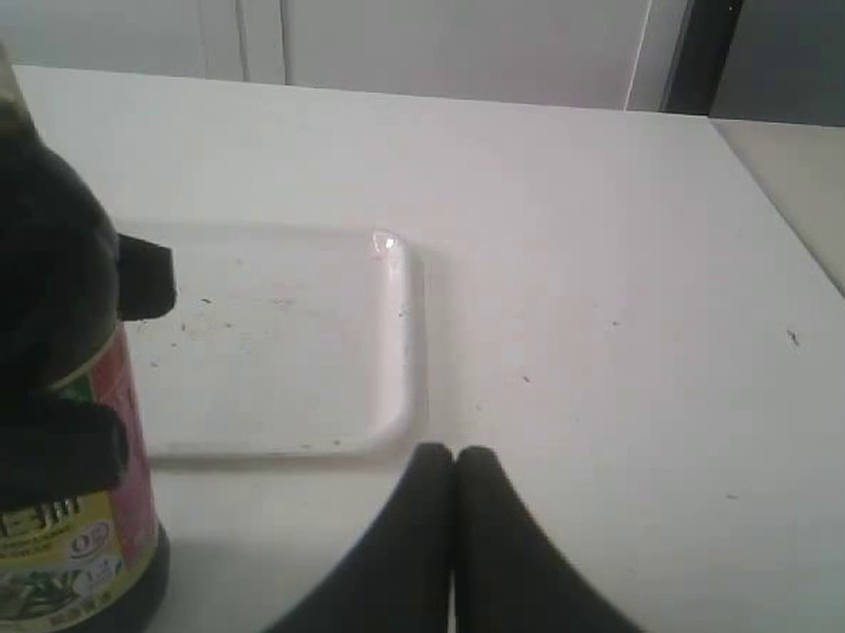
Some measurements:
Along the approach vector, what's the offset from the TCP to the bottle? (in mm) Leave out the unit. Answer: 62
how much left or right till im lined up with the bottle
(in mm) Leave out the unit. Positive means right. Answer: -102
